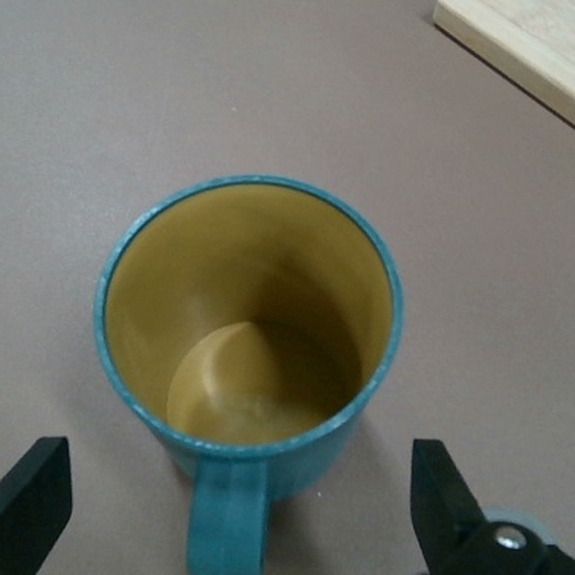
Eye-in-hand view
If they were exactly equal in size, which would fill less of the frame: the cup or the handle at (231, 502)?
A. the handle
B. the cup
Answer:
B.
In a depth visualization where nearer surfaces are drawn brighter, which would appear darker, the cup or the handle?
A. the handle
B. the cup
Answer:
B.
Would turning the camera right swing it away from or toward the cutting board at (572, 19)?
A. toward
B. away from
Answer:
A.
